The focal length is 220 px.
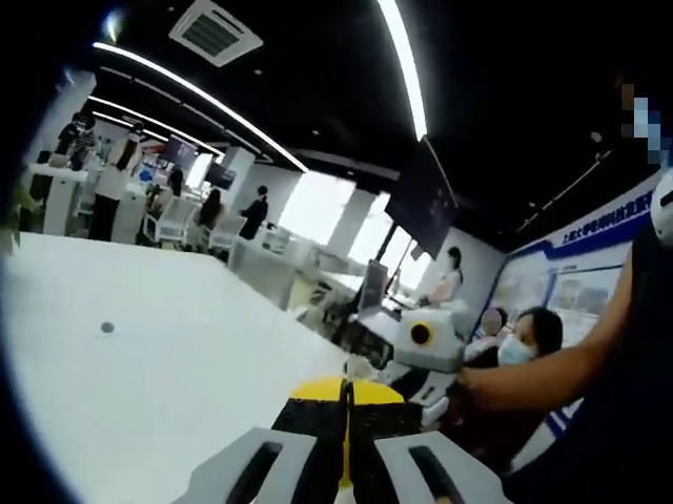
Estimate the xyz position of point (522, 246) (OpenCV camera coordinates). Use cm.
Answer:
(284.3, -42.2, 279.2)

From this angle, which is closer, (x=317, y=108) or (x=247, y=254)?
(x=247, y=254)

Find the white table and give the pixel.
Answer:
(158, 368)

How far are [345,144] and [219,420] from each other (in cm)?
412.3

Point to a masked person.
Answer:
(521, 352)

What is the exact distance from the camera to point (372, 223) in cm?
455.4

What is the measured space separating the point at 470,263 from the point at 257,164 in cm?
602.9

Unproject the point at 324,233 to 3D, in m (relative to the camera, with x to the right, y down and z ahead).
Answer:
(-0.511, -0.841, 4.819)

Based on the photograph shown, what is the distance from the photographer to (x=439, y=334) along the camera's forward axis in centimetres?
24.2

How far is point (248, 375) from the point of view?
42.7 centimetres

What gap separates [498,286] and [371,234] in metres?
2.703

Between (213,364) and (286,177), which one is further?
(286,177)

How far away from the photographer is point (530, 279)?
6.767ft

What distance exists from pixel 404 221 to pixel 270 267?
66.1cm

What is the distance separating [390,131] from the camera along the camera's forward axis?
2.676m

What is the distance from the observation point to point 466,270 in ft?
12.279

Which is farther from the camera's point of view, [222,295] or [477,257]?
[477,257]

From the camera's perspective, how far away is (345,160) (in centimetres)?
397.9

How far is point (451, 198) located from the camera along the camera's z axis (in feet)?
3.319
